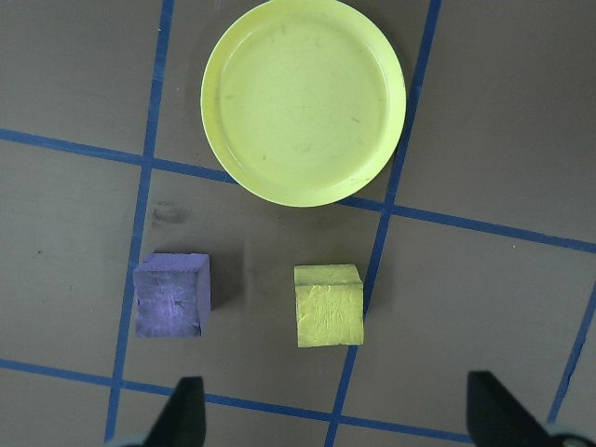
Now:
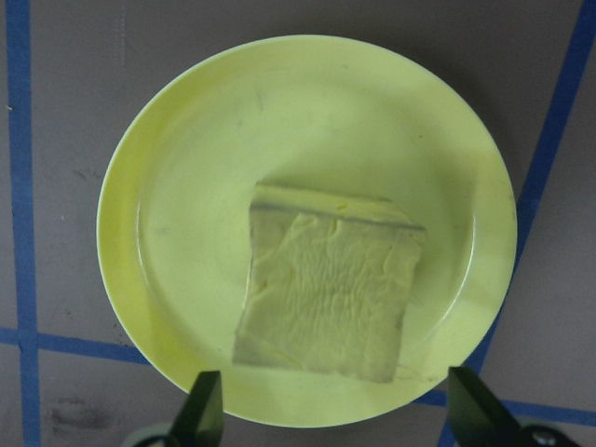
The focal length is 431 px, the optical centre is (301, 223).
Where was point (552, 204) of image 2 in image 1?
[428, 90]
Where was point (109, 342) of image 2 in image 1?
[193, 164]
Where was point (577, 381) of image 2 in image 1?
[451, 197]
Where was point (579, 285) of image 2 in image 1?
[446, 137]
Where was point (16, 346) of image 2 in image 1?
[139, 166]
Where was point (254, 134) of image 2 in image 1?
[279, 47]
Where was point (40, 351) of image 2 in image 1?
[153, 170]
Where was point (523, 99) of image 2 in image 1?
[410, 35]
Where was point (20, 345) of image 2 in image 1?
[142, 165]
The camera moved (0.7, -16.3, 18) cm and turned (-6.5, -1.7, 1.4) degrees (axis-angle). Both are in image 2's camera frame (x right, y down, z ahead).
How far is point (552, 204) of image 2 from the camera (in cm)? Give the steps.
Same point in image 1: (428, 90)
Lens distortion: small
With the camera's turn undone = (428, 90) rotated by (6.5, 1.7, -1.4) degrees = (444, 29)
Parallax in y = 29 - 204 = -175 px
Pixels from centre = 29 - 223 = -194 px
Depth = (focal length × move down - pixels from centre × move ahead) / parallax = (431 × (-16.3) - (-194) × 18) / (-175) = (-7025.3 - (-3492)) / (-175) = -3533.3 / (-175) = 20.2 cm
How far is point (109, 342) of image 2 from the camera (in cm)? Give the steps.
Same point in image 1: (193, 164)
Lens distortion: small
With the camera's turn undone = (193, 164) rotated by (6.5, 1.7, -1.4) degrees = (202, 116)
Parallax in y = 116 - 342 = -226 px
Pixels from centre = 116 - 223 = -107 px
Depth = (focal length × move down - pixels from centre × move ahead) / parallax = (431 × (-16.3) - (-107) × 18) / (-226) = (-7025.3 - (-1926)) / (-226) = -5099.3 / (-226) = 22.6 cm
